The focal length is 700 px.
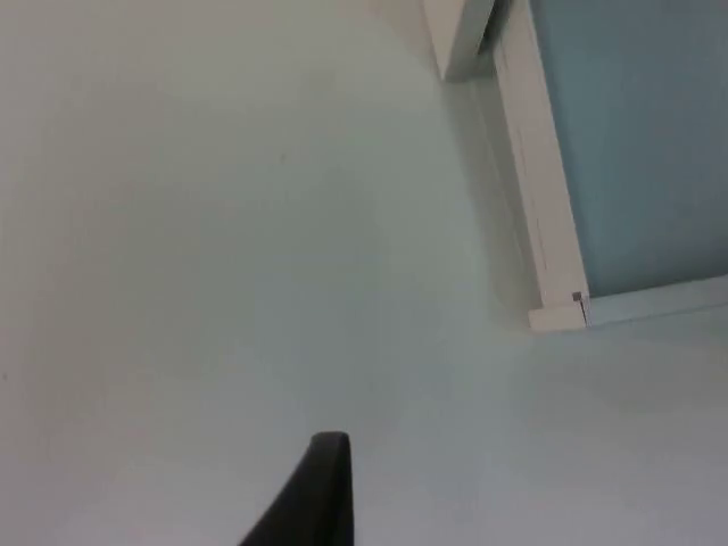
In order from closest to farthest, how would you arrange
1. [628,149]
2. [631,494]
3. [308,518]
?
[308,518], [631,494], [628,149]

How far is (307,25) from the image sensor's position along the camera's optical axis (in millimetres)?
400

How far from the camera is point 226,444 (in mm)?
339

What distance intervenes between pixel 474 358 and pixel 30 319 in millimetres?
224

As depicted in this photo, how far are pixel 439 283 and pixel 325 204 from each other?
74 millimetres

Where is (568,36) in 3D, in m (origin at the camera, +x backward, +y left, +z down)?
(-0.362, -0.103, -0.128)

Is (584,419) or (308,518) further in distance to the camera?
(584,419)

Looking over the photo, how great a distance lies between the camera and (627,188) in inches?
14.89

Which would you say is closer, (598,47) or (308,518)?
(308,518)

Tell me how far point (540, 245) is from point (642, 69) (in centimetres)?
13.0

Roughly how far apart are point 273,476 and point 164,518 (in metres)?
0.053

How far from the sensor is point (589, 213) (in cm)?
37.4

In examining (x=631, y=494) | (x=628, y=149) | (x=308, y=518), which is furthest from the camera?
(x=628, y=149)

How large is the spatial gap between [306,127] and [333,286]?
0.299ft

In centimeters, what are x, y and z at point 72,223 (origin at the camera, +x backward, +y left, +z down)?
(-36.5, 15.4, -3.2)

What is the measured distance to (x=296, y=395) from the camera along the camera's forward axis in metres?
0.345

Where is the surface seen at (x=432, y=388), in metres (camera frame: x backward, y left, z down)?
(-0.348, -0.032, 0.051)

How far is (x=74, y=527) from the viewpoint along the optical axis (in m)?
0.327

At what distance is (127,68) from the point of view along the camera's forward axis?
0.390 metres

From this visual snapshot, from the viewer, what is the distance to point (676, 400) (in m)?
0.350

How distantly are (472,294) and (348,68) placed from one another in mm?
146

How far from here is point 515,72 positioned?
0.341 m
